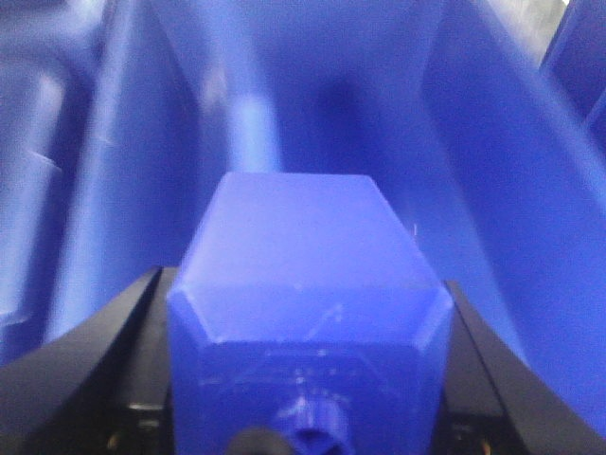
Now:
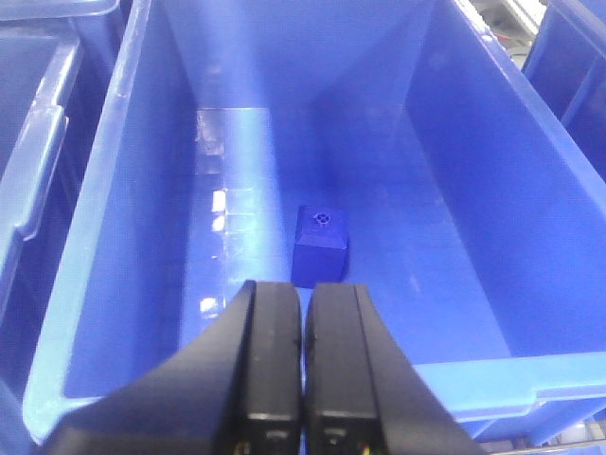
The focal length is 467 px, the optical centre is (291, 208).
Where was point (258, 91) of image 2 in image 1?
[262, 89]
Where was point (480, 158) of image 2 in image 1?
[502, 171]
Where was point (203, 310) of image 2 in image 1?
hidden
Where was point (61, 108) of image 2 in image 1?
[48, 160]
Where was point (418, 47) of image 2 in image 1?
[433, 32]
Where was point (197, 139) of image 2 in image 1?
[200, 147]
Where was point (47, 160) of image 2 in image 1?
[37, 232]
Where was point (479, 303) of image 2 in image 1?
[500, 326]
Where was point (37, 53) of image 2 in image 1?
[20, 89]
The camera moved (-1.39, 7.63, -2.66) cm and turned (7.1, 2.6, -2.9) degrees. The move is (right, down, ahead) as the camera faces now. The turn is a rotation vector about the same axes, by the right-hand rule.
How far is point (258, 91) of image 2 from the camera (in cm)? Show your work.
Match in image 1: (262, 89)
Lens distortion: small
With the camera's turn undone = (262, 89) rotated by (-7.1, -2.6, 2.9) degrees = (246, 147)
Shift in y = 147 - 91 = 56 px
Pixels from centre = 147 - 208 = -61 px
Depth = (focal length × move down - pixels from centre × move ahead) / shift = (467 × 7.63 - (-61) × (-2.66)) / 56 = (3563.21 - 162.26) / 56 = 3400.95 / 56 = 60.7 cm
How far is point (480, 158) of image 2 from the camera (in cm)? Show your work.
Match in image 1: (502, 171)
Lens distortion: small
With the camera's turn undone = (502, 171) rotated by (-7.1, -2.6, 2.9) degrees = (477, 239)
Shift in y = 239 - 158 = 81 px
Pixels from centre = 239 - 208 = 31 px
Depth = (focal length × move down - pixels from centre × move ahead) / shift = (467 × 7.63 - 31 × (-2.66)) / 81 = (3563.21 - (-82.46)) / 81 = 3645.67 / 81 = 45.0 cm
